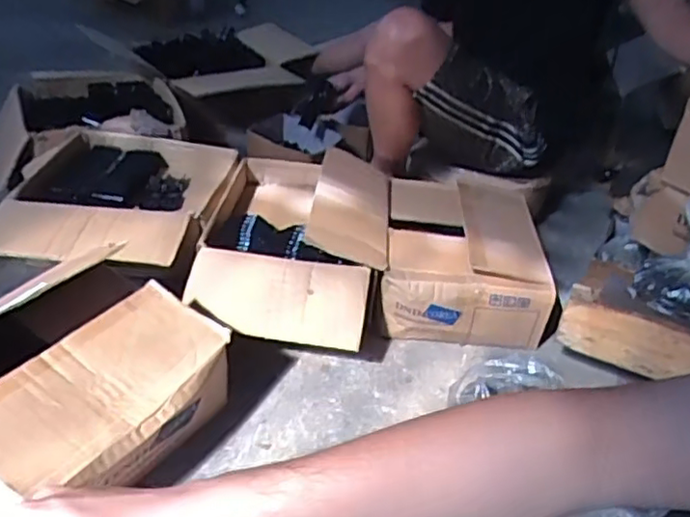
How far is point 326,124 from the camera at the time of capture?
1659mm

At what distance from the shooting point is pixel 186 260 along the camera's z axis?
40.37 inches

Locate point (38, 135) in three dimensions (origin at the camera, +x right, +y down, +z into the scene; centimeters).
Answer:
(-64.8, -26.0, 140.8)

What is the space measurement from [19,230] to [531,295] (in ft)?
2.624

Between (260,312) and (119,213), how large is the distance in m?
0.297

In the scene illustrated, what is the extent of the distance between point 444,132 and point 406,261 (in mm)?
453

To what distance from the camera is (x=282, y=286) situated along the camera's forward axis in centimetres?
98.4

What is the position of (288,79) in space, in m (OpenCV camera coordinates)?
(-0.160, -0.505, 1.838)

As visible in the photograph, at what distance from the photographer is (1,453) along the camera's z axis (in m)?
0.660

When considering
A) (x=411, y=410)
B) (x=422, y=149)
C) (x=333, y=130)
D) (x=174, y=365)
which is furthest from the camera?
(x=333, y=130)

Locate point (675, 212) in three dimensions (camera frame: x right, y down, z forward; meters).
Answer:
(0.553, -0.077, 1.055)

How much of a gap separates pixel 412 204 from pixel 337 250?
27.0 centimetres

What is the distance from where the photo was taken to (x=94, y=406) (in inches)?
29.27

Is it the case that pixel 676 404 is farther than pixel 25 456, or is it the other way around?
pixel 25 456

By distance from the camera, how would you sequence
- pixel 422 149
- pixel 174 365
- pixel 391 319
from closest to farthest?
pixel 174 365
pixel 391 319
pixel 422 149

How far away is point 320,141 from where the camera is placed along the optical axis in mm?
1639

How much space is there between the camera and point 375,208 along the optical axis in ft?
3.864

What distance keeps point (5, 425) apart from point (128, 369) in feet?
0.472

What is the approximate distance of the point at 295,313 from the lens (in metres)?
0.963

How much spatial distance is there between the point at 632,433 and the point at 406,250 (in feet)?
2.402

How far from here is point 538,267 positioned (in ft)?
3.502

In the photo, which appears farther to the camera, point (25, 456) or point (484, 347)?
point (484, 347)
